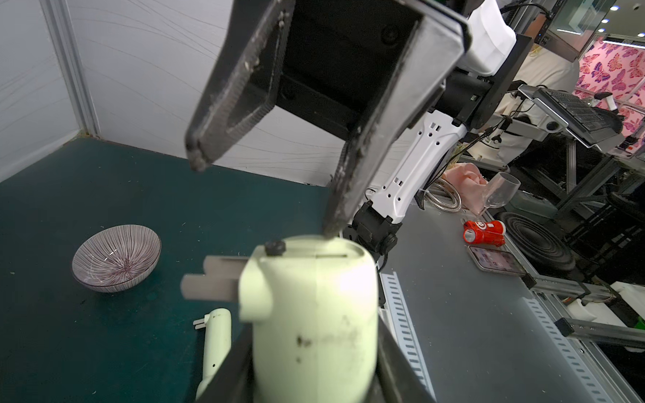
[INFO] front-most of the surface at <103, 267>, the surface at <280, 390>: The surface at <280, 390>.
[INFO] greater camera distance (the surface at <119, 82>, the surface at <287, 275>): The surface at <119, 82>.
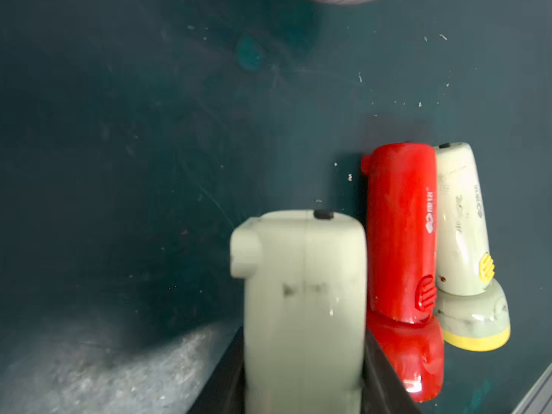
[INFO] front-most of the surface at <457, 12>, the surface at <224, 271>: The surface at <224, 271>.
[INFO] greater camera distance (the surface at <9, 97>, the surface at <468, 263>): The surface at <468, 263>.
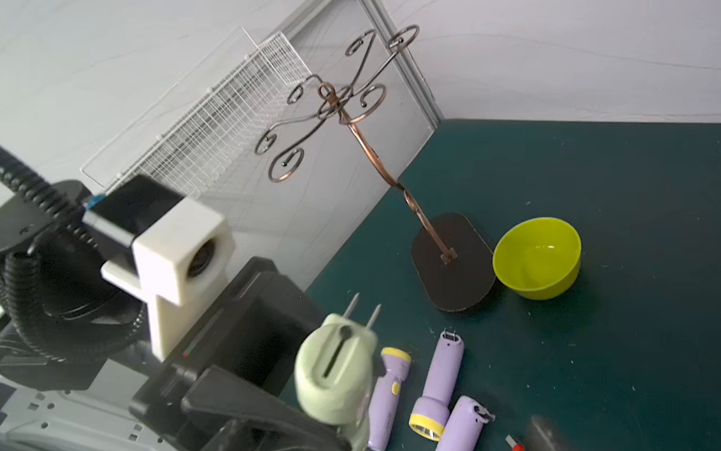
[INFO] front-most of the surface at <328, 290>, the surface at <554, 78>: The surface at <554, 78>.
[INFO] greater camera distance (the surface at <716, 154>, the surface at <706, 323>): The surface at <716, 154>.
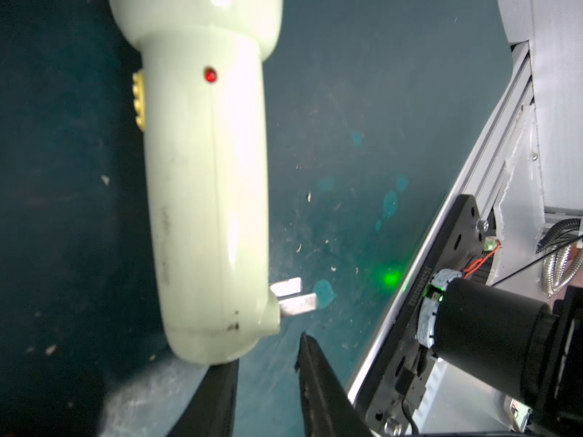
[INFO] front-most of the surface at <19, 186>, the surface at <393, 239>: The surface at <19, 186>.
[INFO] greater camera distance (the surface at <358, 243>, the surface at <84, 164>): The surface at <358, 243>.
